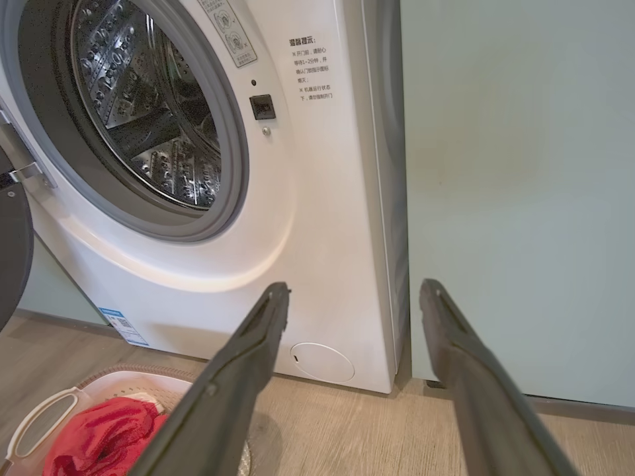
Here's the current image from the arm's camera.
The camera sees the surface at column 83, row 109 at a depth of 512 mm.
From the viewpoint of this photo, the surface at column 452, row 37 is 227 mm away.
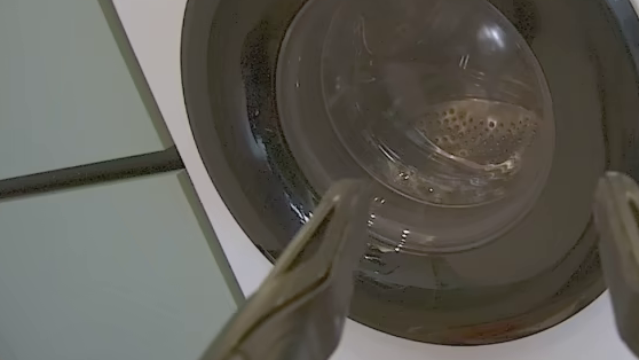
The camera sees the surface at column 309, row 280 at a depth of 87 mm.
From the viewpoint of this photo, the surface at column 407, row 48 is 543 mm away.
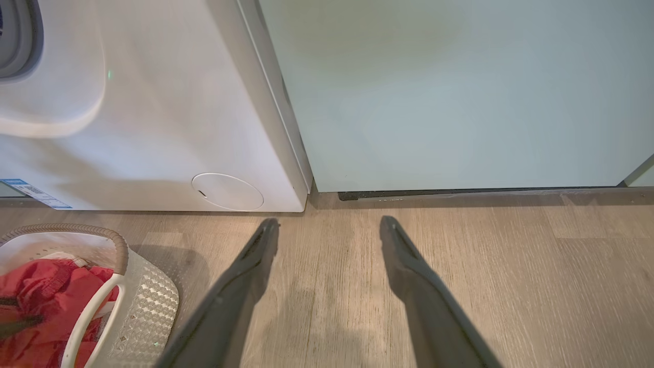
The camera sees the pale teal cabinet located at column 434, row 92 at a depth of 226 mm.
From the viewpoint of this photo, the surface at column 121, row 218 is 530 mm away.
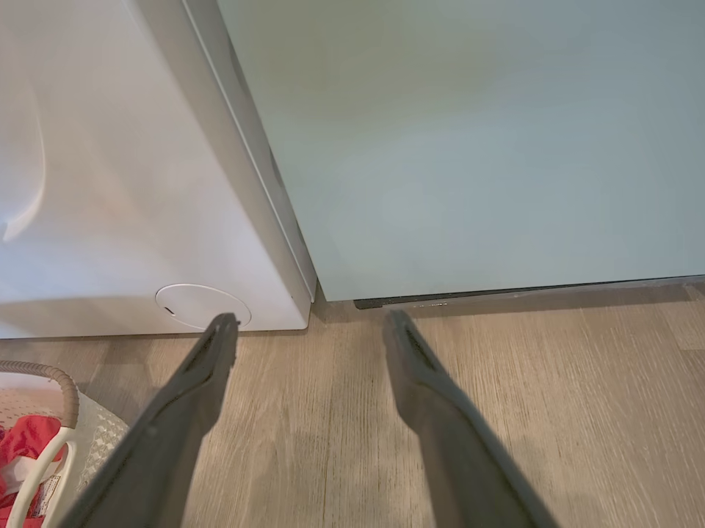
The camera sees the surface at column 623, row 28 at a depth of 187 mm.
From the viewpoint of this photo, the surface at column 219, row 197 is 263 mm away.
